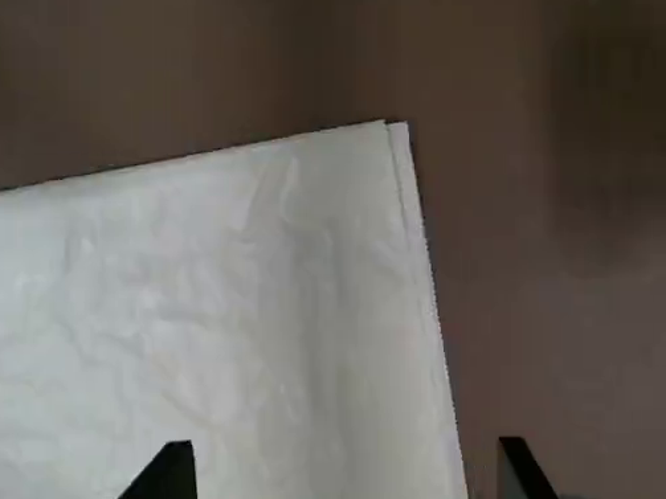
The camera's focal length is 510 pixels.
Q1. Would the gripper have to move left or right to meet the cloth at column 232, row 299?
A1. Left

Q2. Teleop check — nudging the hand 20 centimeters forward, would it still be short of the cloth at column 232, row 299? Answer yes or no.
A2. Yes

